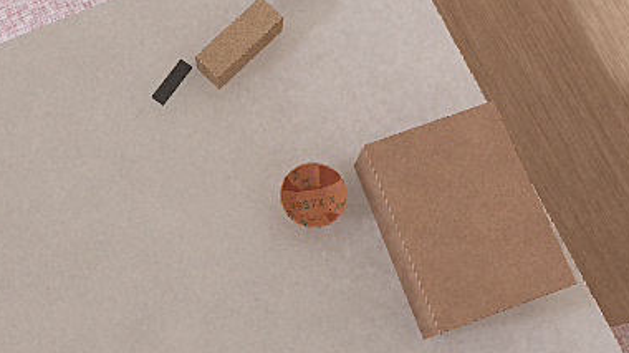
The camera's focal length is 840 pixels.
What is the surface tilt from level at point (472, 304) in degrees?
0
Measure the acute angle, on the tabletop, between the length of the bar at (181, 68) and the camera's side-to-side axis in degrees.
56
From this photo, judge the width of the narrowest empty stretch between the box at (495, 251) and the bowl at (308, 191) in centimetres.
3
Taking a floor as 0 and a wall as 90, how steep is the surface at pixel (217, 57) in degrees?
0
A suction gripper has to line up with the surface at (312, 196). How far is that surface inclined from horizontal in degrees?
1
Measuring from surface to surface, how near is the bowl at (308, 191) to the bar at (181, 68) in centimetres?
20
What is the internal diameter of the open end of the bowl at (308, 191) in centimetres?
8
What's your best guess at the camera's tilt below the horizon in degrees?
75
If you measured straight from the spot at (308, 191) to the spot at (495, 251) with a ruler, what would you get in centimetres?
25
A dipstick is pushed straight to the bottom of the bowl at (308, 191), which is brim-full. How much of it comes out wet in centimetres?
3
